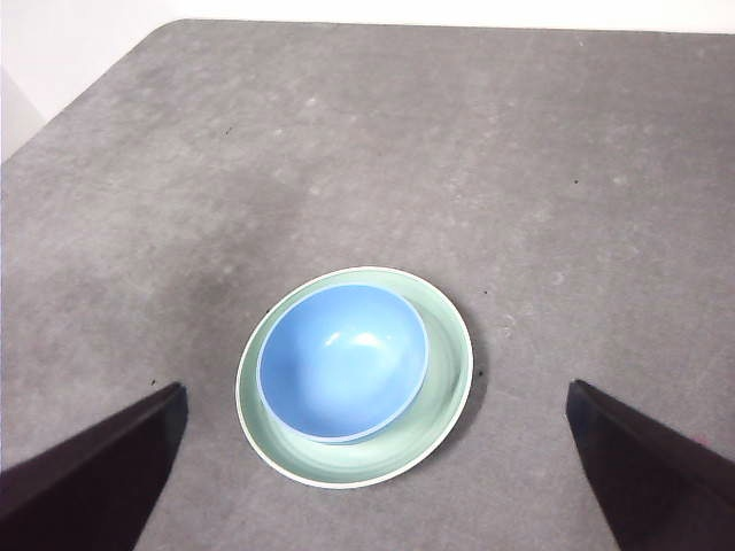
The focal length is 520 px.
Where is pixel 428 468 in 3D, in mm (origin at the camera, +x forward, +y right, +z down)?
(393, 40, 148)

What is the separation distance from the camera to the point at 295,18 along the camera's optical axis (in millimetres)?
871

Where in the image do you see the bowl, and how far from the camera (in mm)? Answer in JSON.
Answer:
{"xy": [342, 362], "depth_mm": 457}

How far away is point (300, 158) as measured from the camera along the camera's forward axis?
64.4 cm

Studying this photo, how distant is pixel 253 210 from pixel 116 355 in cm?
21.2

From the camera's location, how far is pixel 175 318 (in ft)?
1.73

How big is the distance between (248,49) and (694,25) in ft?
2.08

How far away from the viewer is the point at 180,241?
0.59m

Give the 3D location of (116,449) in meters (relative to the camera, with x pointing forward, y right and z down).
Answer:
(0.094, -0.047, 0.032)

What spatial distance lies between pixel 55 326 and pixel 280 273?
247 millimetres

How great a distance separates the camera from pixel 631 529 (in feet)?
0.32

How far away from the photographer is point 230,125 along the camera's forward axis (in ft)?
2.35

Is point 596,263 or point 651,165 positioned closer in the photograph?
point 596,263

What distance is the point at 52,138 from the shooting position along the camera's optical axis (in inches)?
30.95

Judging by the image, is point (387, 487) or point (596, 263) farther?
point (596, 263)

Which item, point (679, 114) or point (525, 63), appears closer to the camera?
point (679, 114)

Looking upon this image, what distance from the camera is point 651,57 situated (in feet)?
2.07

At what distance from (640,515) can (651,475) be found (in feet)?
0.03
